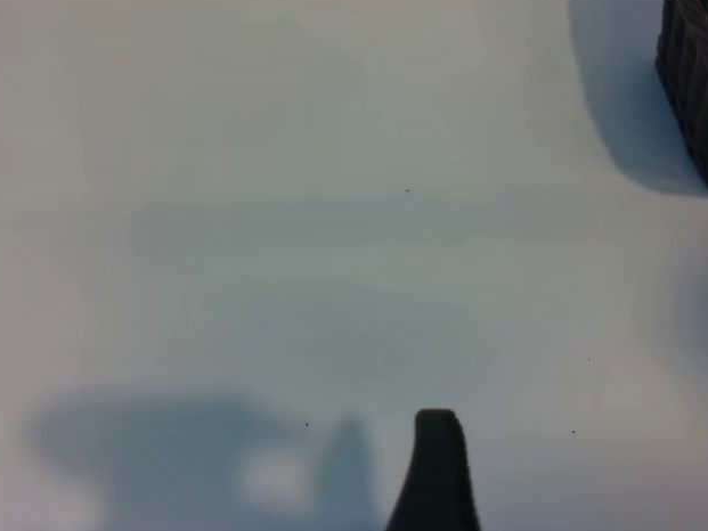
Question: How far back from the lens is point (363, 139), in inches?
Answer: 13 in

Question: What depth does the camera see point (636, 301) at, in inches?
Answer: 12 in

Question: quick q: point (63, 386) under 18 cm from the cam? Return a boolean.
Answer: false

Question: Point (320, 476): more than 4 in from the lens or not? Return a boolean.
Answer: true

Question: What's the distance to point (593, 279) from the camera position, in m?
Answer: 0.30 m

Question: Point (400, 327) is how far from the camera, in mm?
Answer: 284 mm

